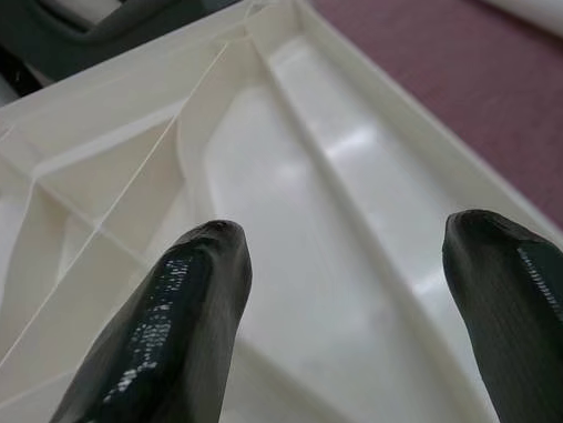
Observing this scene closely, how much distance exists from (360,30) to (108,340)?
0.34 metres

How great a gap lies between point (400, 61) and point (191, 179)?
0.16m

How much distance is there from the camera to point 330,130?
0.24 m

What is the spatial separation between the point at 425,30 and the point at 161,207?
0.737ft

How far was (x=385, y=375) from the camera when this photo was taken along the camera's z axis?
5.37 inches

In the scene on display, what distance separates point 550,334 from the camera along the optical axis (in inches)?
2.32

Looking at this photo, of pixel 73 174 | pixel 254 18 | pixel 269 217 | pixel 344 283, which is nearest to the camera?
pixel 344 283

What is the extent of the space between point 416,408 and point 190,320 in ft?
0.29

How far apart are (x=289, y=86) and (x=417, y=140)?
0.12 m

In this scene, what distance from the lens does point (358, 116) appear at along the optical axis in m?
0.24

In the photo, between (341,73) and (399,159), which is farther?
(341,73)

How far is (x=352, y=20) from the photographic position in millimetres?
374

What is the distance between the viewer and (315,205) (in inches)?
8.13

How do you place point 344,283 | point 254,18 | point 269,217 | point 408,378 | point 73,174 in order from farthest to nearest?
point 254,18 → point 73,174 → point 269,217 → point 344,283 → point 408,378

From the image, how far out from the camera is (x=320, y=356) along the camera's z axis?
15.0 cm

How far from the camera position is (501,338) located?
7.3 centimetres

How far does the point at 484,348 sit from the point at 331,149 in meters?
0.16

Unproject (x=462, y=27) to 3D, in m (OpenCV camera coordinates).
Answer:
(0.127, -0.129, 0.302)

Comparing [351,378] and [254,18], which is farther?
[254,18]

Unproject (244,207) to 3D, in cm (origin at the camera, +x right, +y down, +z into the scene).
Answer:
(-1.8, -0.2, 22.7)

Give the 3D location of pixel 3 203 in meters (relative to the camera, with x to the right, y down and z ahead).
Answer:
(-0.194, -0.006, 0.325)

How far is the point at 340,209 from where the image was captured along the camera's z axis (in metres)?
0.20
